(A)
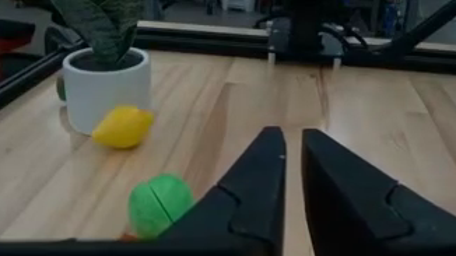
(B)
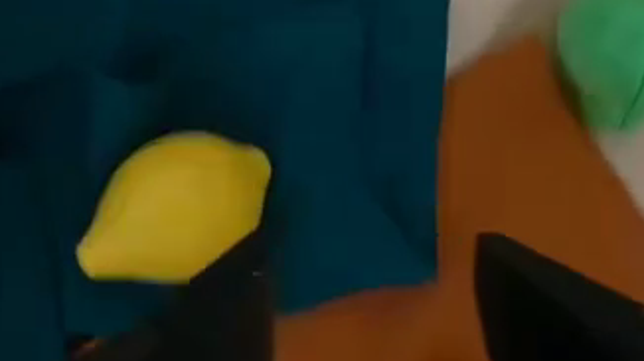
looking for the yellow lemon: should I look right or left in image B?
left
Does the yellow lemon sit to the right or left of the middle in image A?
left
